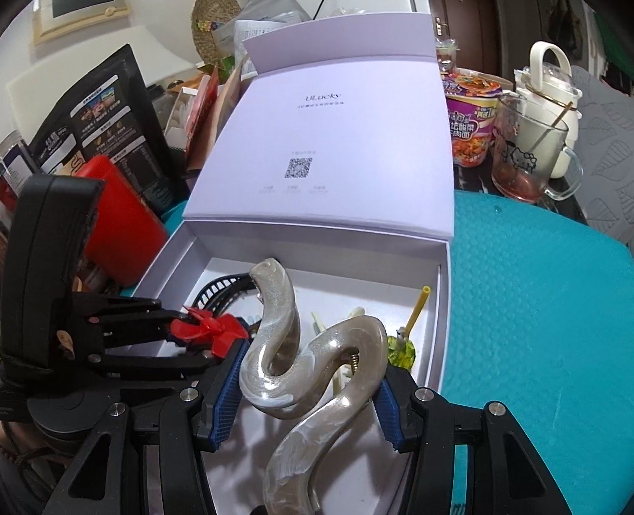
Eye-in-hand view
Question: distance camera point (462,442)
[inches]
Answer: 2.3 inches

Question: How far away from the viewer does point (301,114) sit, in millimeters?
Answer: 210 millimeters

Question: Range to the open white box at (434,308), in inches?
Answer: 5.6 inches

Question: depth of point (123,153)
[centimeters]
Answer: 24.4 centimeters

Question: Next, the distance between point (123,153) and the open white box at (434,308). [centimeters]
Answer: 37.3 centimeters

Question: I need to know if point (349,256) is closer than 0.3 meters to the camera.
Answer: yep

